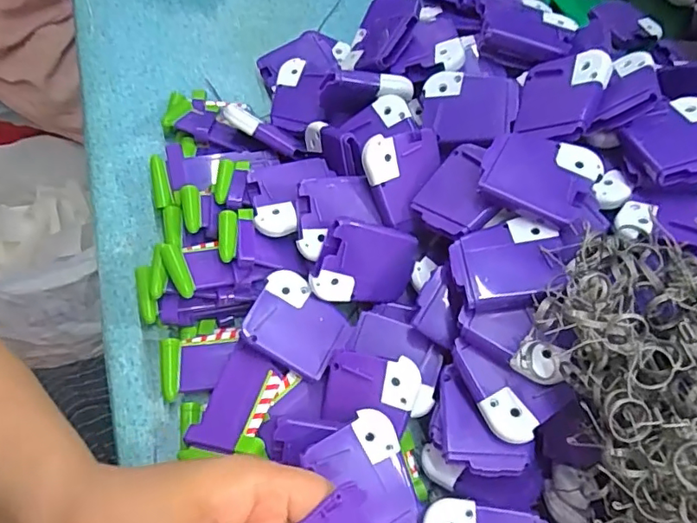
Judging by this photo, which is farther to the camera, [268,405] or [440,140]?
[440,140]

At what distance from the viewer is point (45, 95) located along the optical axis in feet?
2.275

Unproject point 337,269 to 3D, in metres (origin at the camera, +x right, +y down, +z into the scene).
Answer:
(-0.007, 0.005, 0.324)

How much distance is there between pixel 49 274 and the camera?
69.7 centimetres

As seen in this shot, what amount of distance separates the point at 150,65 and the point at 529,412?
40.6 centimetres

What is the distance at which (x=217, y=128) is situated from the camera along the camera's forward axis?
0.404 metres

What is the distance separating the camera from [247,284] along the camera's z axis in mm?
333

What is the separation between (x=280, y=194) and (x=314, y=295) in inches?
2.77

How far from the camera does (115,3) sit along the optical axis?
0.502 meters

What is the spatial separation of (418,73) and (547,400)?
0.761 feet

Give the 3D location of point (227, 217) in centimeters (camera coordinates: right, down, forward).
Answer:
(-7.8, -2.8, 34.4)

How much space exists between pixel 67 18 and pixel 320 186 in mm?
556

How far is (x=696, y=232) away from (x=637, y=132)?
6.8cm

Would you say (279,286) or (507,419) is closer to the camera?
(507,419)

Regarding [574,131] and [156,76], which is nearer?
[574,131]

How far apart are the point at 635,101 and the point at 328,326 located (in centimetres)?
22.2

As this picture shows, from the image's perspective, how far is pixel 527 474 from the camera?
29.9 centimetres

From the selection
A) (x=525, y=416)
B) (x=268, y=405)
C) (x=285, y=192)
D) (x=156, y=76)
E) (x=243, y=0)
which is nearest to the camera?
(x=525, y=416)

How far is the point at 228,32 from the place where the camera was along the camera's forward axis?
49.5cm

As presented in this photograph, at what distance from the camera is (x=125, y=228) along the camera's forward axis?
1.269 ft

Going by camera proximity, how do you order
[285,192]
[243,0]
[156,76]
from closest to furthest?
[285,192] < [156,76] < [243,0]

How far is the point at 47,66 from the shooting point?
67.2 centimetres

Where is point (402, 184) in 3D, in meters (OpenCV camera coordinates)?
(0.034, -0.048, 0.335)
